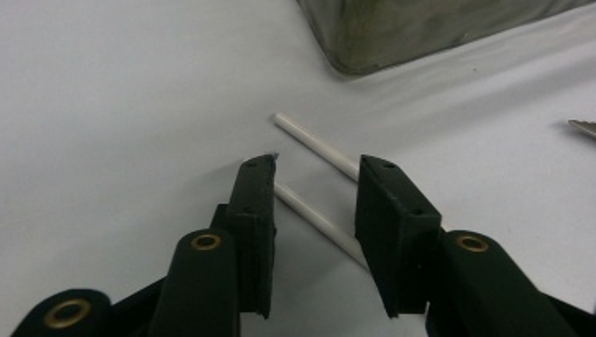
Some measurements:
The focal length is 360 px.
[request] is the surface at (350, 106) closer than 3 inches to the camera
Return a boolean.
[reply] False
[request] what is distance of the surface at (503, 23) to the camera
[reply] 5.2 inches.
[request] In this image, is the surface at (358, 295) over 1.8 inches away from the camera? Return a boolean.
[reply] True
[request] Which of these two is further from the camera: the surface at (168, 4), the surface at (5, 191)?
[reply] The surface at (168, 4).
